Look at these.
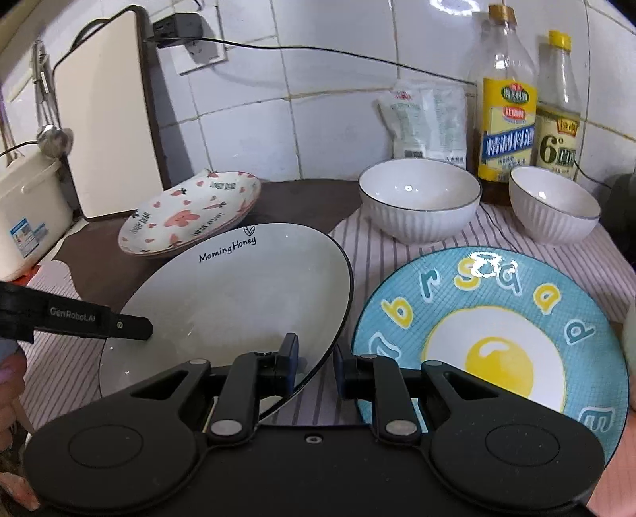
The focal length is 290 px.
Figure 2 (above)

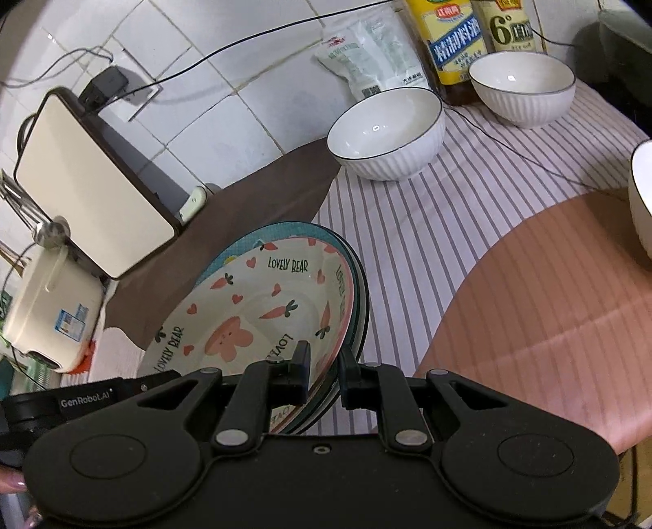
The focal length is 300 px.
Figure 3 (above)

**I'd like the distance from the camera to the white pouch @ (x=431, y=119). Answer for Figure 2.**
11.8 inches

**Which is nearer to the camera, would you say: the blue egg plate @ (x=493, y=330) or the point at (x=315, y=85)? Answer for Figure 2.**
the blue egg plate @ (x=493, y=330)

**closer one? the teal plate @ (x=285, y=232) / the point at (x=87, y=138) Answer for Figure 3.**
the teal plate @ (x=285, y=232)

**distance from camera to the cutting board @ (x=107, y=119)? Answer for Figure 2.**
13.6 inches

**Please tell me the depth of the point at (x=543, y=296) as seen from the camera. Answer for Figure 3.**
6.1 inches

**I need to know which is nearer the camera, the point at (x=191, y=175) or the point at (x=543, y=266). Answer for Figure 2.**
the point at (x=543, y=266)

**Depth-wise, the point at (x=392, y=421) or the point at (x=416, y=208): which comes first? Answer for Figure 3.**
the point at (x=392, y=421)

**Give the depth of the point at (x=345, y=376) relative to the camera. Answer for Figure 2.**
3.7 inches

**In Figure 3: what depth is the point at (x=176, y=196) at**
18.5 inches

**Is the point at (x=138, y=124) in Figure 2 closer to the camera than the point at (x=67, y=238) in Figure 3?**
yes

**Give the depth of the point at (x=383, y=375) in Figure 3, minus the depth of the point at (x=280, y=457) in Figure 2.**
1.6 inches

